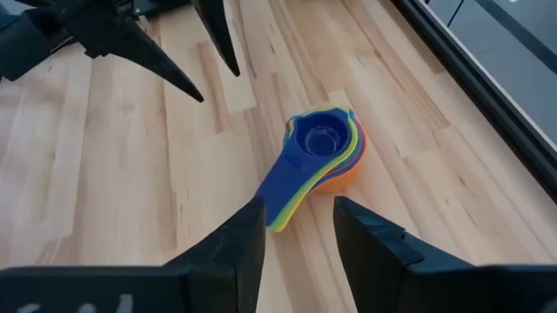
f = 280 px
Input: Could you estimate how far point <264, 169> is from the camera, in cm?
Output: 34.9
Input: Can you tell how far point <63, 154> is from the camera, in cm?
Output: 42.5
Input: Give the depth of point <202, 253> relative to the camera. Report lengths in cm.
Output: 6.2
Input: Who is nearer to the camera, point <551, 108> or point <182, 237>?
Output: point <182, 237>
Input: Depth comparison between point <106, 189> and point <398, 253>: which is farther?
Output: point <106, 189>
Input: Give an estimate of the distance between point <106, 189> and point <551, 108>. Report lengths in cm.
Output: 167.3
